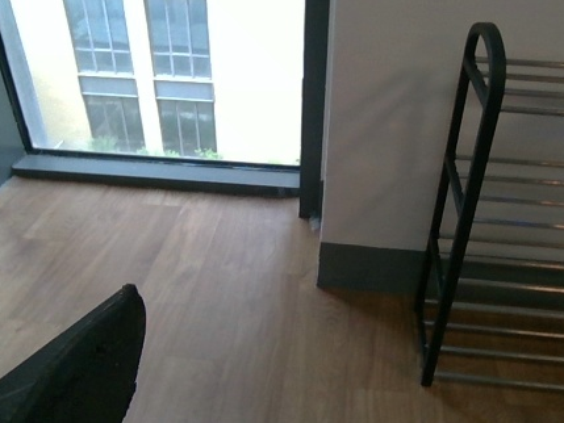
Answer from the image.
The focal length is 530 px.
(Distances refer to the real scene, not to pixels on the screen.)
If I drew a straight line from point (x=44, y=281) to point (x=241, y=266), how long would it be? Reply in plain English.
Straight-line distance, point (x=44, y=281) to point (x=241, y=266): 36.6 centimeters.
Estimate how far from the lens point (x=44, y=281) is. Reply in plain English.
From where the picture was taken, point (x=44, y=281) is about 99.8 centimeters away.
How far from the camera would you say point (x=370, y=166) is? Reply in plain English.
Measured from the camera, point (x=370, y=166) is 79.4 centimeters away.
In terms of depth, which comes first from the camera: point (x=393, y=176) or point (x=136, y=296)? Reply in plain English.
For point (x=393, y=176) versus point (x=136, y=296), closer to the camera is point (x=136, y=296).
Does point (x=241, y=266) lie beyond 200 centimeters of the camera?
No
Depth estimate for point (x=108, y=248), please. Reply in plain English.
The camera sees point (x=108, y=248) at a depth of 107.5 centimeters.
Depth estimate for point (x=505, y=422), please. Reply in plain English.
Point (x=505, y=422) is at a depth of 73.3 centimeters.
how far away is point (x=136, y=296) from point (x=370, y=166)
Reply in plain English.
A straight line from point (x=370, y=166) to point (x=136, y=296) would be 72.1 centimeters long.
